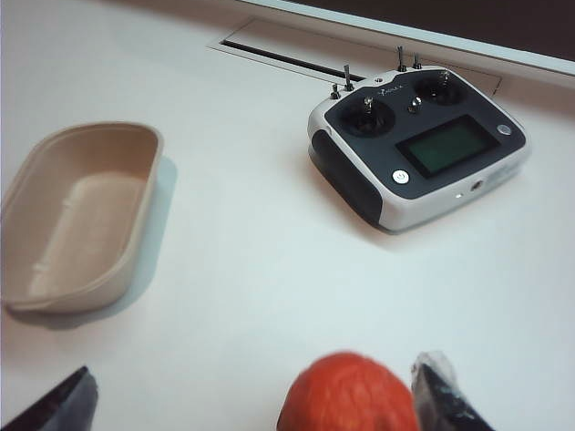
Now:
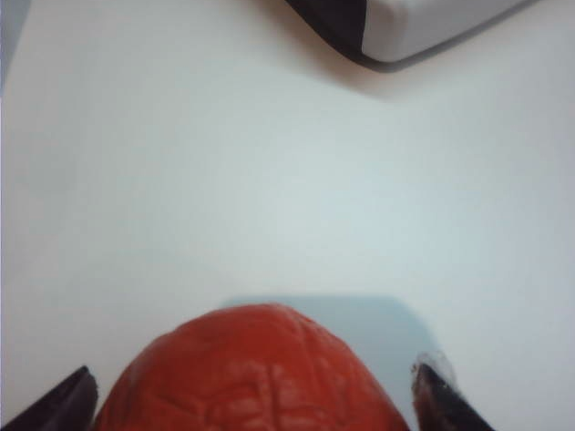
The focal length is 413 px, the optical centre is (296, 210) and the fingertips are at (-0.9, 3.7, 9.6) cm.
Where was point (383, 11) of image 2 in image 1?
[391, 207]
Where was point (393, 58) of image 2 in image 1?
[397, 228]
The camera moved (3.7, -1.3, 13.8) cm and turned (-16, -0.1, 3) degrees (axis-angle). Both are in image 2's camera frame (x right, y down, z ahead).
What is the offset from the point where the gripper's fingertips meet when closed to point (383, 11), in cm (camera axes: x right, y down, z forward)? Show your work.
Match in image 1: (391, 207)
Lens distortion: small
With the camera's turn undone = (391, 207) rotated by (16, 0.1, -3) degrees = (393, 83)
Shift in y = 83 − 11 = 72 px
Pixels from centre = 83 − 210 = -127 px
Depth = (focal length × move down − pixels from centre × move ahead) / shift = (413 × (-1.3) − (-127) × 13.8) / 72 = (-536.9 − (-1752.6)) / 72 = 1215.7 / 72 = 16.9 cm
Right of the camera = (x − centre x) × depth / focal length = (383 − 296) × 16.9 / 413 = 3.6 cm
Down from the camera = (y − centre y) × depth / focal length = (11 − 210) × 16.9 / 413 = -8.1 cm
From the fingertips = (right, down, depth) − fingertips = (3.6, -8.1, 16.9) − (-0.9, 3.7, 9.6) = (4.5, -11.8, 7.3) cm
If I closed now, would that point be between the fingertips? no
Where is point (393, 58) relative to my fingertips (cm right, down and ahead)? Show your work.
Match in image 1: (397, 228)
Lens distortion: small
With the camera's turn undone = (397, 228) rotated by (16, 0.1, -3) degrees = (398, 105)
Shift in y = 105 − 58 = 47 px
Pixels from centre = 105 − 210 = -105 px
Depth = (focal length × move down − pixels from centre × move ahead) / shift = (413 × (-1.3) − (-105) × 13.8) / 47 = (-536.9 − (-1449)) / 47 = 912.1 / 47 = 19.4 cm
Right of the camera = (x − centre x) × depth / focal length = (393 − 296) × 19.4 / 413 = 4.6 cm
Down from the camera = (y − centre y) × depth / focal length = (58 − 210) × 19.4 / 413 = -7.1 cm
From the fingertips = (right, down, depth) − fingertips = (4.6, -7.1, 19.4) − (-0.9, 3.7, 9.6) = (5.5, -10.8, 9.8) cm
If I closed now, would that point be between the fingertips? no
